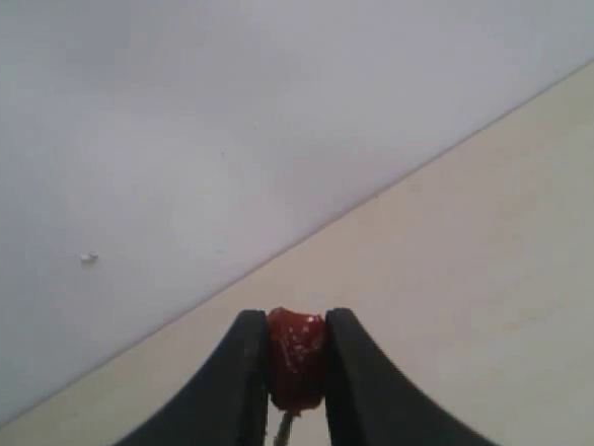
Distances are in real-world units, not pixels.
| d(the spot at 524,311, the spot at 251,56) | 24 centimeters |
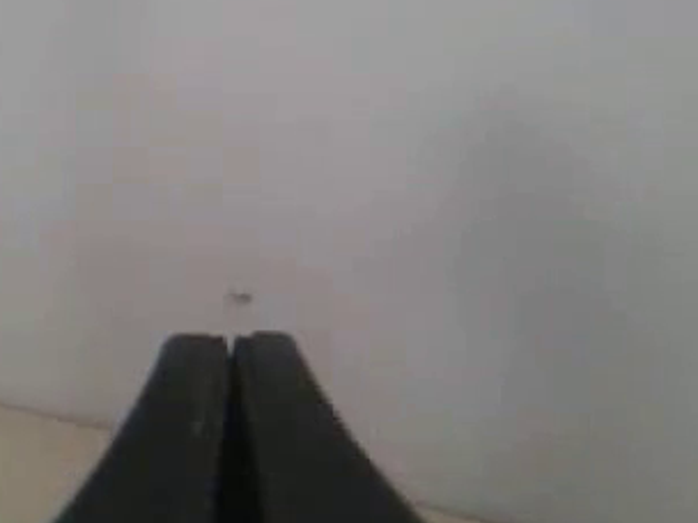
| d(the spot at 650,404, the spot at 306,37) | 30 centimeters |
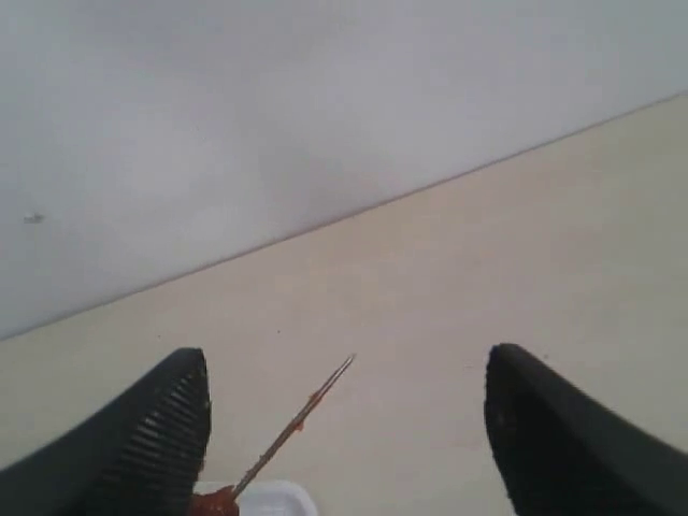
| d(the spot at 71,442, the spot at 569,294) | 31 centimeters |
